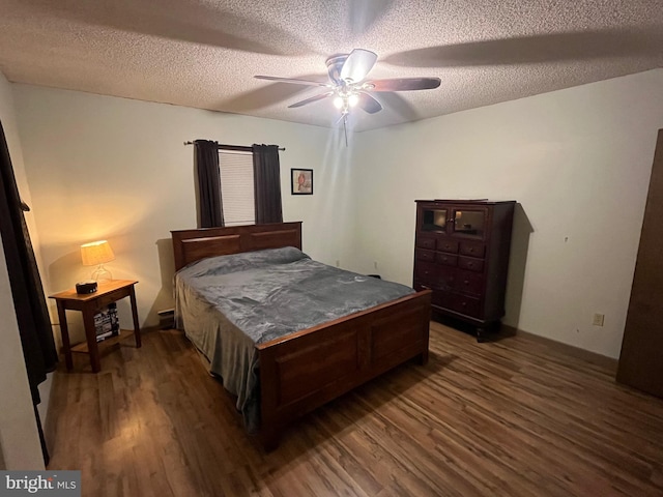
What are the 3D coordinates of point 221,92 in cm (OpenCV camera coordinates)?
(-107, -151, 293)

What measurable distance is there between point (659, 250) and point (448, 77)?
2046mm

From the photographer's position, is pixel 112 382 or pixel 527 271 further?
pixel 527 271

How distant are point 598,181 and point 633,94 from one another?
2.27 feet

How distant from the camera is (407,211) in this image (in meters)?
4.34

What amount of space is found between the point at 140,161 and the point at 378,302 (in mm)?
2900

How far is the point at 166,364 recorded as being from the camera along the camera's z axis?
109 inches

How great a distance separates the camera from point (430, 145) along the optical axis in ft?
12.9

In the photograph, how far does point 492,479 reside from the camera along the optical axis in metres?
1.67

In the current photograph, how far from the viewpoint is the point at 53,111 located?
277 cm

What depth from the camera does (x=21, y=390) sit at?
1068 mm

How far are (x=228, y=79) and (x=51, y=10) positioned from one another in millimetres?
1172

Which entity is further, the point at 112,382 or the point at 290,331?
the point at 112,382

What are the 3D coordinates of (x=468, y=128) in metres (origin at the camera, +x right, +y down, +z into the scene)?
(1.59, -1.39, 3.52)

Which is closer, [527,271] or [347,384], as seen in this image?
[347,384]

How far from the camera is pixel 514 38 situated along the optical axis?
188 cm

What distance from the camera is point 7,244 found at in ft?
4.94

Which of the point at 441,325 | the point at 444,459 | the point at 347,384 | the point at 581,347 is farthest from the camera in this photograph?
the point at 441,325

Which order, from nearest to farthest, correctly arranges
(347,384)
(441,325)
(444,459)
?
(444,459) < (347,384) < (441,325)

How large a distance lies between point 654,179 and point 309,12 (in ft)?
8.65

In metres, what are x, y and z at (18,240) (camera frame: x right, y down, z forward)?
(-1.75, -0.04, 1.70)

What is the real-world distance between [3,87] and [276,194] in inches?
102

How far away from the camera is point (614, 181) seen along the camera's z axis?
2.59 meters
